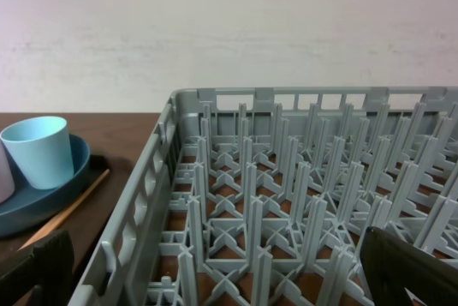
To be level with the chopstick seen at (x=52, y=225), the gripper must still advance 0.185 meters.
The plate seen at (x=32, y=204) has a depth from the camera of 0.303 meters.
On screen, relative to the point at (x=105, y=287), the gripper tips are higher.
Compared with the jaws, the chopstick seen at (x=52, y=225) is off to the left.
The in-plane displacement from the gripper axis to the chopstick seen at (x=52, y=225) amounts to 0.198 meters left and 0.143 meters down.
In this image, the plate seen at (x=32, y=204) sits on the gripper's left.
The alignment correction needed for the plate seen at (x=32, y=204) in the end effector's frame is 0.207 meters left and 0.109 meters down.
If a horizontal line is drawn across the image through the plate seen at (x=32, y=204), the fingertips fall below it.
